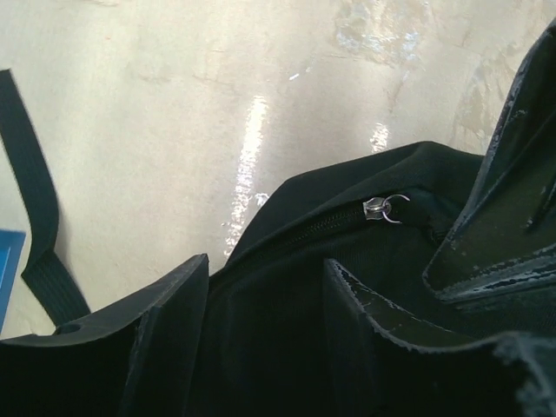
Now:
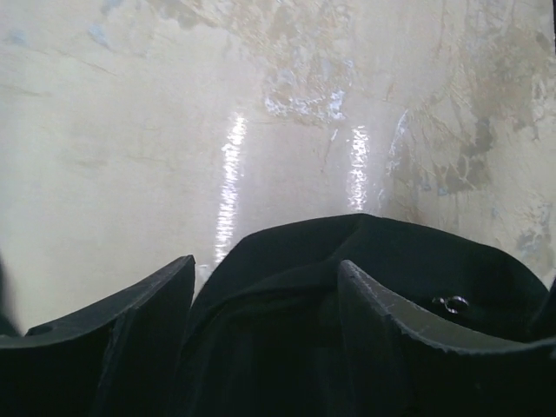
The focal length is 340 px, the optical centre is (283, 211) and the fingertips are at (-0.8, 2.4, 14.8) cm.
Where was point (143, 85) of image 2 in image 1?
[213, 5]
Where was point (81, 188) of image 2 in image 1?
[142, 103]
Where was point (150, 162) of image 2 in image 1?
[215, 85]
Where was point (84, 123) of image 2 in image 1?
[150, 39]
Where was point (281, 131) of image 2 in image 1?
[352, 67]
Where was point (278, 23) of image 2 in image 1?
out of view
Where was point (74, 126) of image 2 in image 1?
[140, 41]
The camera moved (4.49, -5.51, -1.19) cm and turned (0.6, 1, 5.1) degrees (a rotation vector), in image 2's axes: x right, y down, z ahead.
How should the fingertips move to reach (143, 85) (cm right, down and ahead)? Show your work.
Same point in image 1: (213, 5)
Lens distortion: small
Corrected for the turn = (213, 5) rotated by (-0.6, -1, -5.1) degrees = (189, 16)
Shift in y = 16 - 85 = -69 px
Pixels from centre = 16 - 211 = -195 px
Depth = (focal length * move down - pixels from centre * move ahead) / shift = (340 * (-5.51) - (-195) * (-1.19)) / (-69) = (-1873.4 - 232.05) / (-69) = -2105.45 / (-69) = 30.5 cm
Right of the camera ~ -12.7 cm
Down from the camera ~ -11.4 cm
Offset = (right, down, depth) - fingertips = (-12.7, -11.4, 30.5) - (-0.8, 2.4, 14.8) = (-11.9, -13.8, 15.7) cm
Is that point where the fingertips would close? no
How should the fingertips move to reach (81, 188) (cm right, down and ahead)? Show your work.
Same point in image 1: (142, 103)
Lens distortion: small
Corrected for the turn = (142, 103) rotated by (-0.6, -1, -5.1) degrees = (126, 119)
Shift in y = 119 - 188 = -69 px
Pixels from centre = 119 - 211 = -92 px
Depth = (focal length * move down - pixels from centre * move ahead) / shift = (340 * (-5.51) - (-92) * (-1.19)) / (-69) = (-1873.4 - 109.48) / (-69) = -1982.88 / (-69) = 28.7 cm
Right of the camera ~ -17.3 cm
Down from the camera ~ -2.0 cm
Offset = (right, down, depth) - fingertips = (-17.3, -2.0, 28.7) - (-0.8, 2.4, 14.8) = (-16.5, -4.4, 13.9) cm
Is that point where the fingertips would close? no
